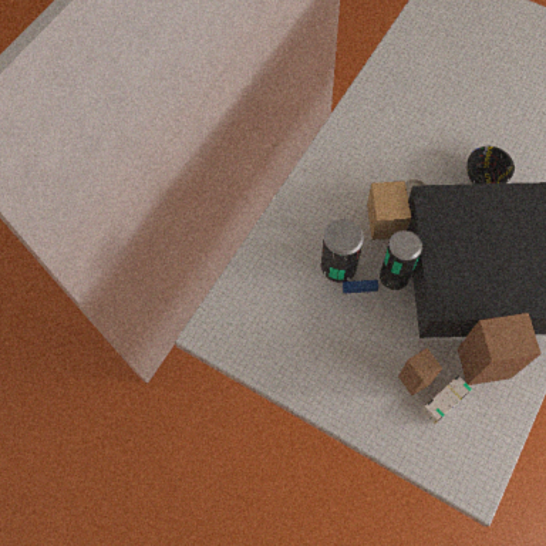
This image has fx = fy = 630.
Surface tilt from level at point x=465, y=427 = 0 deg
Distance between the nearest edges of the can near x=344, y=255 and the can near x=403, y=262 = 4.1 cm
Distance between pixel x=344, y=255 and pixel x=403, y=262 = 9.4 cm
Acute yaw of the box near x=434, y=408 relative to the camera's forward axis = 54 deg
